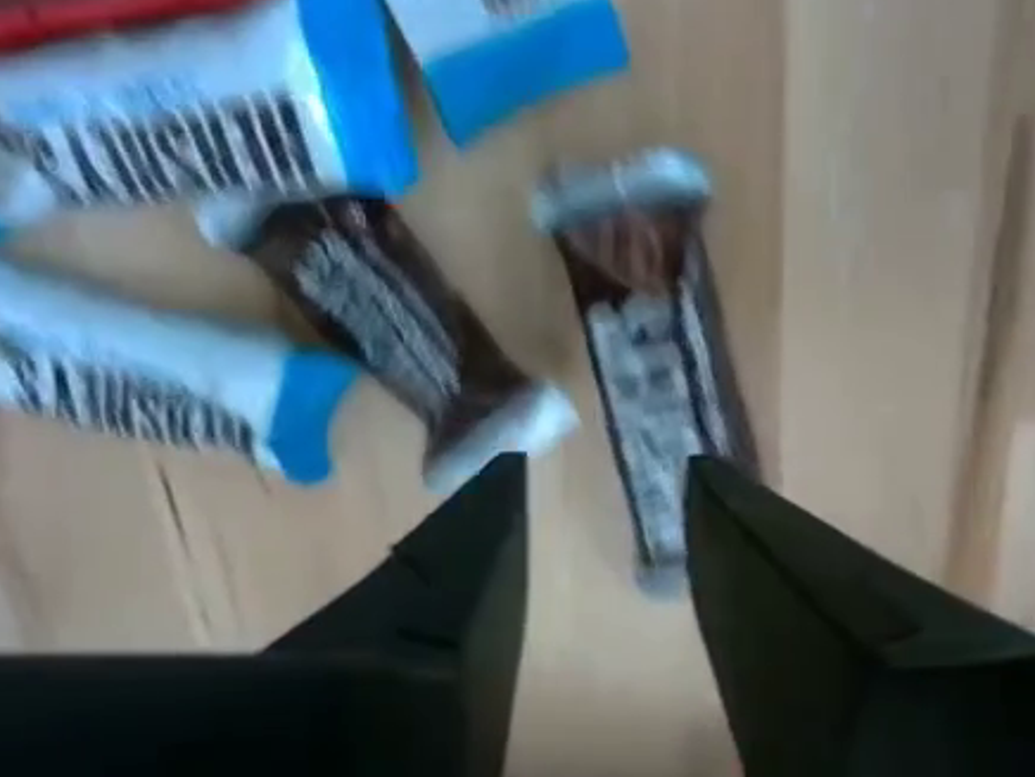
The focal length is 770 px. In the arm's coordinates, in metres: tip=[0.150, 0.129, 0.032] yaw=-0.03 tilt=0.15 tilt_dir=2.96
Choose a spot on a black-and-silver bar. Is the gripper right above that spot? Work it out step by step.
Black-and-silver bar: pixel (656, 407)
Going straight down, the gripper lands at: (639, 403)
Offset right in the picture ≈ 0.004 m
Offset up in the picture ≈ -0.001 m
Picture right, in the arm's axes = (cos(yaw), sin(yaw)) = (cos(-0.03), sin(-0.03)) = (1.000, -0.030)
Picture up, in the arm's axes = (-sin(yaw), cos(yaw)) = (0.030, 1.000)
Move = offset right · picture right + offset up · picture up = 0.004 · (1.000, -0.030) + (-0.001) · (0.030, 1.000) = (0.004, -0.001) m
Goal = tip + move = (0.150, 0.129) + (0.004, -0.001) = (0.154, 0.128) m
Distance to move = √(0.004² + (-0.001)²) = 0.004 m
Lined up (within 0.02 m)? 0.004 < 0.02, so yes
